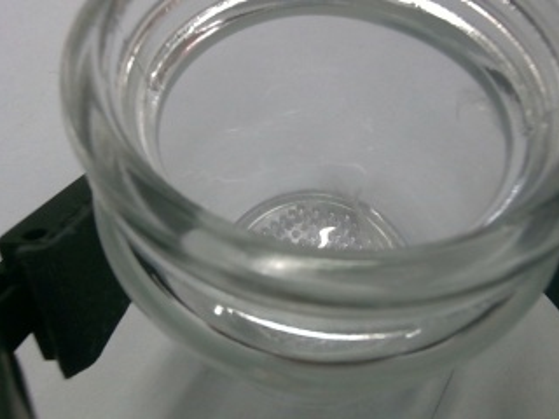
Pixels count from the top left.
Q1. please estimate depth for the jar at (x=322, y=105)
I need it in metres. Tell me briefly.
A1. Roughly 0.169 metres.

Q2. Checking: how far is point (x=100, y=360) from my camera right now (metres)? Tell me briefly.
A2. Its depth is about 0.123 metres.

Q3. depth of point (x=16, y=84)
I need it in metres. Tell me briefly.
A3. Depth: 0.182 metres.

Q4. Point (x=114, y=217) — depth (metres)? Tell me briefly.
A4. About 0.080 metres.

